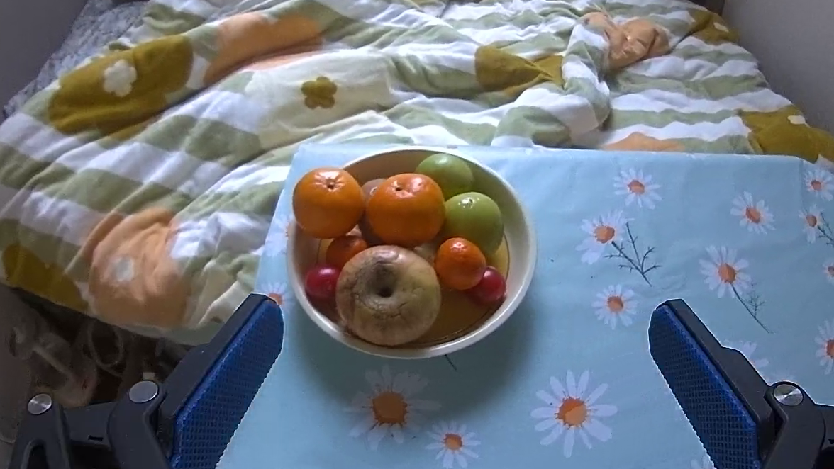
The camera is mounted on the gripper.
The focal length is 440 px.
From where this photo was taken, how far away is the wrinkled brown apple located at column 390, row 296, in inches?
11.0
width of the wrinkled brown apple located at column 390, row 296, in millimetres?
70
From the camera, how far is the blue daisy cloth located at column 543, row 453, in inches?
10.2
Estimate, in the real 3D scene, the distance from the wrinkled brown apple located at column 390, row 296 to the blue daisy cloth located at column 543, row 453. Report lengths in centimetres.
15.7
